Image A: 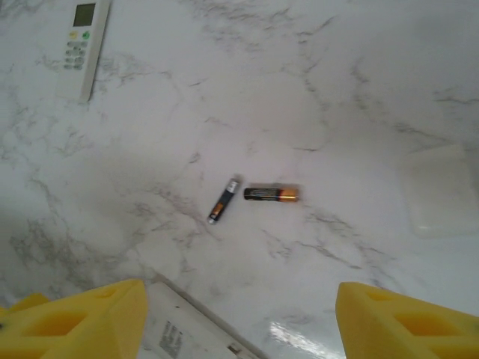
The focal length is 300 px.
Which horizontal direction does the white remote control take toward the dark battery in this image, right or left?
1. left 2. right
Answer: 2. right
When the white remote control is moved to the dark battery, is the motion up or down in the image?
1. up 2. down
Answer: 2. down
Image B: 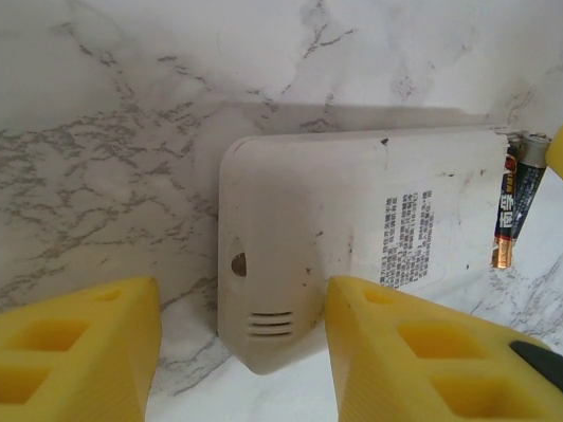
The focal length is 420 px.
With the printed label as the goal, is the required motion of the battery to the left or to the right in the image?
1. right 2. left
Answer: 2. left
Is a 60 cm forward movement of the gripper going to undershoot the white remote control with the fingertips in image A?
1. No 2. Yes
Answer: 1. No
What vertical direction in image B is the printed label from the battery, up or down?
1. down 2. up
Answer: 1. down
